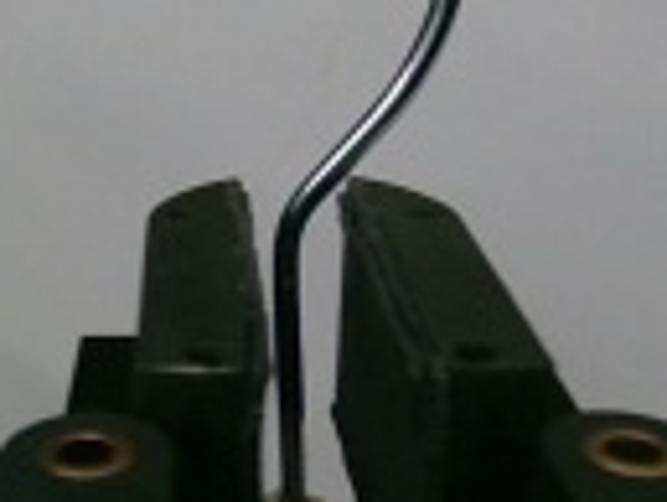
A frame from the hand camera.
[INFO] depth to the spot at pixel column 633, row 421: 0.08 meters
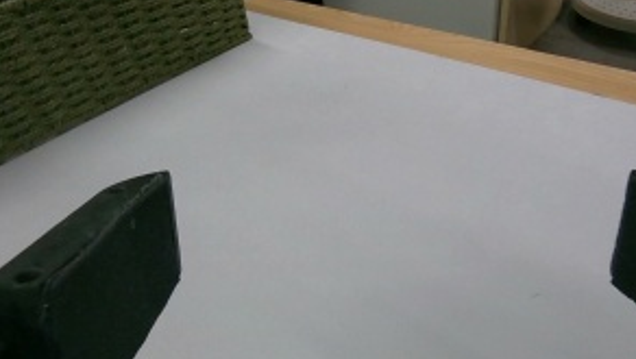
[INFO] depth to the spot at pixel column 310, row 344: 0.25 meters
